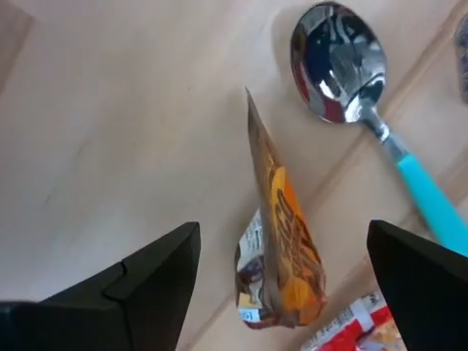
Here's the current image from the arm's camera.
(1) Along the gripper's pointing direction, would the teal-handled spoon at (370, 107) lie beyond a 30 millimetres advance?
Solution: Yes.
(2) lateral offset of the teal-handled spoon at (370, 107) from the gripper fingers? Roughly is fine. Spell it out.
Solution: Right: forty millimetres.
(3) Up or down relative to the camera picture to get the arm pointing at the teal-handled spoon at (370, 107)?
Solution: Up.
